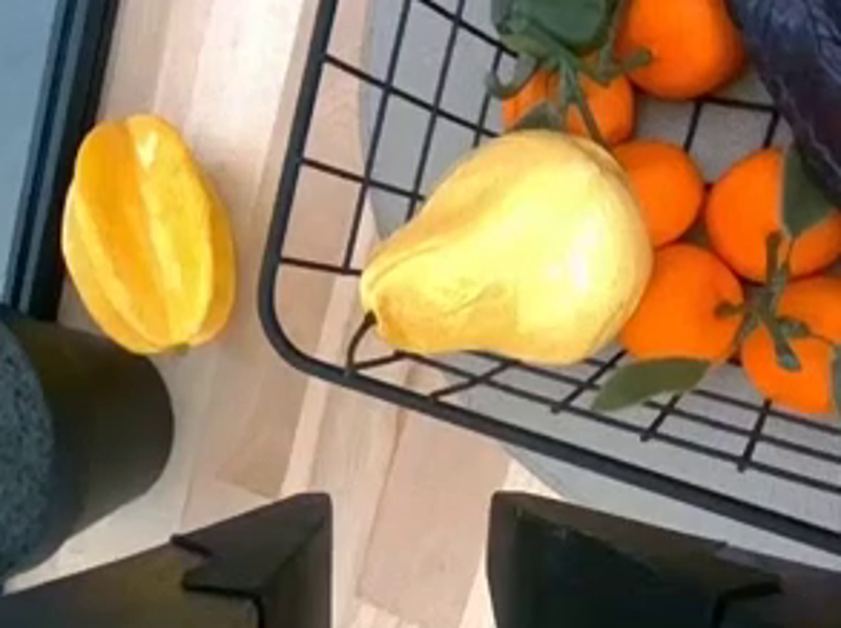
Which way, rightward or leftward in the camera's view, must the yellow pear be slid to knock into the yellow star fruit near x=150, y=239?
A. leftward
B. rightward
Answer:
A
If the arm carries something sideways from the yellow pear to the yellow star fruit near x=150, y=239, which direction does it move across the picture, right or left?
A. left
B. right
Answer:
A
